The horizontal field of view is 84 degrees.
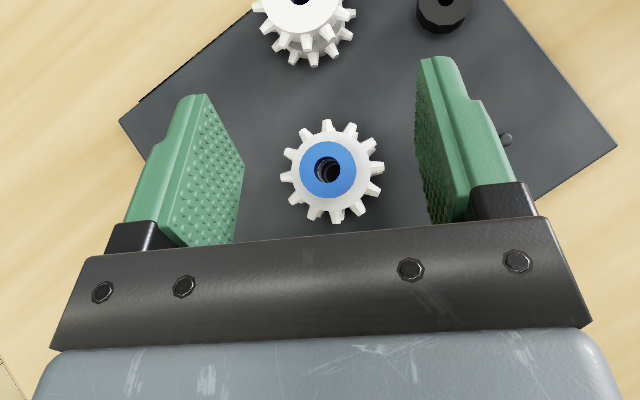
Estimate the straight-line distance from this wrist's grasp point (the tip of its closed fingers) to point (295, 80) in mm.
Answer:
108

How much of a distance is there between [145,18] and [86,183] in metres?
0.123

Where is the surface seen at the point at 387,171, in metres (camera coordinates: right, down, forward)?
(0.041, -0.017, 0.217)

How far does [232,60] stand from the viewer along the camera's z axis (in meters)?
0.229

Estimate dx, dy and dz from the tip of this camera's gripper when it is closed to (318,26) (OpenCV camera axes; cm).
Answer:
(0.0, -6.2, 5.7)

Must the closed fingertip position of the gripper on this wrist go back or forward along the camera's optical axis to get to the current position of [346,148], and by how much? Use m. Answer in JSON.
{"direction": "forward", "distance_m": 0.044}

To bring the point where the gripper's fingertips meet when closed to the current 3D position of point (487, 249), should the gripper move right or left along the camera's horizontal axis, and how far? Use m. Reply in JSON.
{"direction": "right", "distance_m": 0.030}

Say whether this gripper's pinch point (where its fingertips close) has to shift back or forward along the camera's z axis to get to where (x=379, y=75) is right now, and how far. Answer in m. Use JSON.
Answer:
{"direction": "forward", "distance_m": 0.089}

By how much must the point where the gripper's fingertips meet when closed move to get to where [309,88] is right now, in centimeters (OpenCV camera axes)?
(-0.6, -4.1, 9.5)

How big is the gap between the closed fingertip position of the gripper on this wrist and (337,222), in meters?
0.074

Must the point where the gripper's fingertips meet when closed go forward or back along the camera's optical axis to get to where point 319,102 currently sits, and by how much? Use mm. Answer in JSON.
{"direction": "forward", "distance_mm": 94}

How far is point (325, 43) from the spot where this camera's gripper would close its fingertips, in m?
0.103

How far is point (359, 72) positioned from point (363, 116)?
27 millimetres

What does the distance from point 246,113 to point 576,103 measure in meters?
0.196

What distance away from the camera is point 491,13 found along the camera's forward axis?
20.8 cm

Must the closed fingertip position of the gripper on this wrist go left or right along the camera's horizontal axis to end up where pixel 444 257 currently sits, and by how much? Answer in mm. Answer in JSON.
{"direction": "right", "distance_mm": 23}

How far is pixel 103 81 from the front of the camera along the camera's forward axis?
0.251 meters

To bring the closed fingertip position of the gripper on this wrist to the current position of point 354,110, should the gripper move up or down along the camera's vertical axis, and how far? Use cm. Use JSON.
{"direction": "up", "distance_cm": 2.7}

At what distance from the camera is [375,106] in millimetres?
217

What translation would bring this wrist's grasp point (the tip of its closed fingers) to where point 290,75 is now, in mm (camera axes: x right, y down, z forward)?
(-18, -50, 96)
